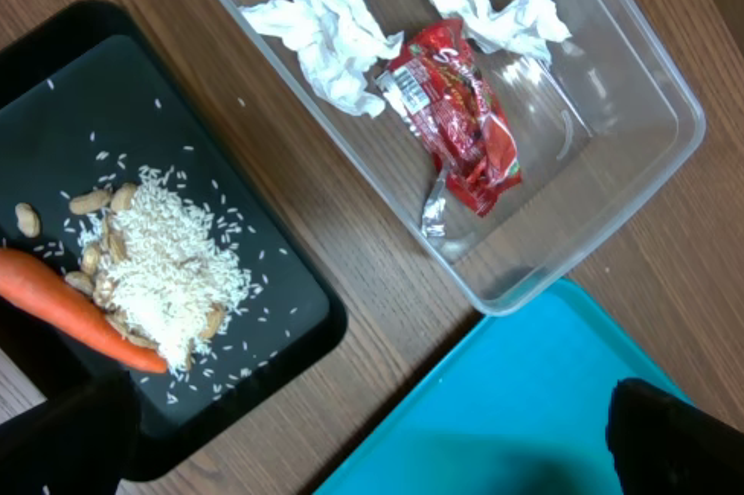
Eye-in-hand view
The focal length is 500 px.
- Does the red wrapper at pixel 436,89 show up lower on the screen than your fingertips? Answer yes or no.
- No.
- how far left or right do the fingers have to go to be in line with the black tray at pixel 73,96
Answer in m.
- 0.20 m left.
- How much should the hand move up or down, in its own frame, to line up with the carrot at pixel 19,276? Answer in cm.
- 9 cm down.
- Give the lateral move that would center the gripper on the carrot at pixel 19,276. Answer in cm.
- 22 cm left.
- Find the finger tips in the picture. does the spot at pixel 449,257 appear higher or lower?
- Higher.
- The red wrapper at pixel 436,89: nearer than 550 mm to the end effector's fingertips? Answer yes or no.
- Yes.
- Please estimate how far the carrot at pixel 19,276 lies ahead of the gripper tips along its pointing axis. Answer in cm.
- 19 cm.
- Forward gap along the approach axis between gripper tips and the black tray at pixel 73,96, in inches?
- 10 in.
